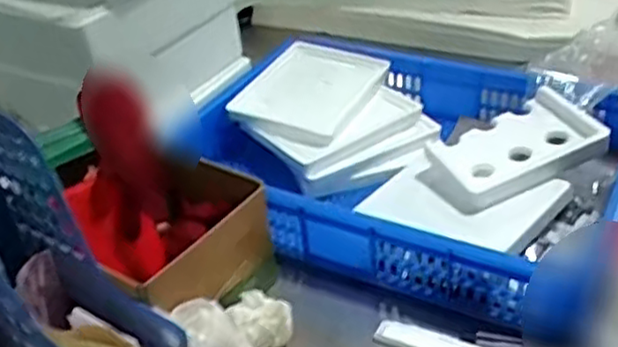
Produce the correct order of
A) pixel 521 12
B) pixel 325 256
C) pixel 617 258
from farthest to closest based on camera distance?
pixel 521 12
pixel 325 256
pixel 617 258

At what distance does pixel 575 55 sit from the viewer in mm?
934

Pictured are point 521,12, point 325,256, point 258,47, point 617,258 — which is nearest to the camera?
point 617,258

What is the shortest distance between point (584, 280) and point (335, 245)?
27.0 centimetres

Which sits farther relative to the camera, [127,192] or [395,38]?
[395,38]

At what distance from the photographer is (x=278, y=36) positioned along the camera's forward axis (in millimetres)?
1271

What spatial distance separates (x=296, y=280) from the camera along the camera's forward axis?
2.741 ft

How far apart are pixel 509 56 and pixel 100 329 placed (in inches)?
28.84

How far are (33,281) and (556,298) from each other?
528mm

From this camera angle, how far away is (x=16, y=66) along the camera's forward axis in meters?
0.899

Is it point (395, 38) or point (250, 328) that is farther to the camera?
point (395, 38)

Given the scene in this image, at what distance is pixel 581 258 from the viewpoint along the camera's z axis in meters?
0.712

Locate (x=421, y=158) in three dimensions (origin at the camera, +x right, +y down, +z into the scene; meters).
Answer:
(0.142, -0.018, 0.874)

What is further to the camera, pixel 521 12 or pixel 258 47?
pixel 258 47

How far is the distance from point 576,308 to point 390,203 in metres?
0.258

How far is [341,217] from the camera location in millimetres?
779

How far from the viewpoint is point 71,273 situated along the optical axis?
2.356ft

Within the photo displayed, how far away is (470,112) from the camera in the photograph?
0.981 meters

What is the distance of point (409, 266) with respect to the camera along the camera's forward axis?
776mm

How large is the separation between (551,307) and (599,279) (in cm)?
6.5

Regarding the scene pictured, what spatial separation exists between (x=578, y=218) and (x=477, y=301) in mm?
156

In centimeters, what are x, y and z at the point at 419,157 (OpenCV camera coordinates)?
(13.8, -2.0, 87.3)

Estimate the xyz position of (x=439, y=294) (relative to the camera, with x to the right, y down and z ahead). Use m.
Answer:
(0.147, 0.137, 0.786)
